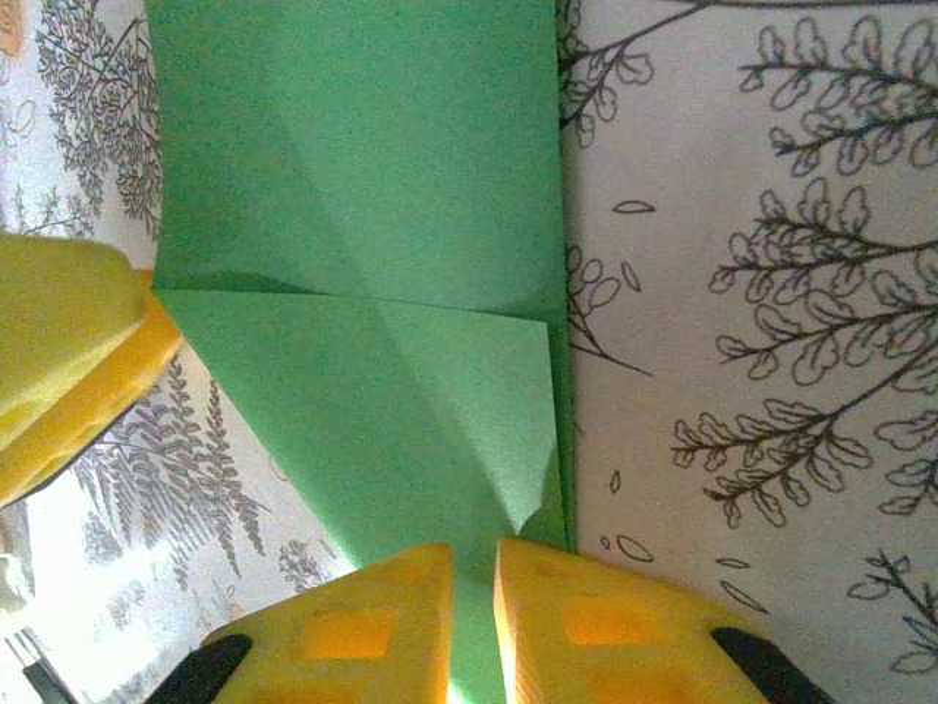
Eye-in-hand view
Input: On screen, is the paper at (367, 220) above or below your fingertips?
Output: above
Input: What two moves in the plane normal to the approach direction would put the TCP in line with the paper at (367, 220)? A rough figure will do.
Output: left by 2 cm, up by 5 cm
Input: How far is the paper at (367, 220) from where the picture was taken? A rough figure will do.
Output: 9 cm
